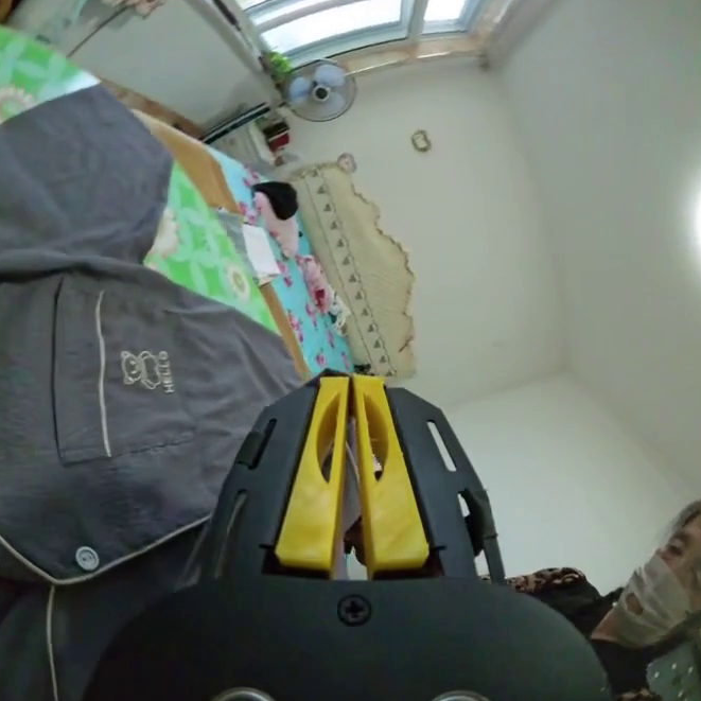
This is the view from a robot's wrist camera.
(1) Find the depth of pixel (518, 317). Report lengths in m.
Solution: That's 3.20 metres.
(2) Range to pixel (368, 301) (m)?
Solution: 3.14 metres from the camera.
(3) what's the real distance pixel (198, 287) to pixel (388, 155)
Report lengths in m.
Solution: About 3.17 metres apart.
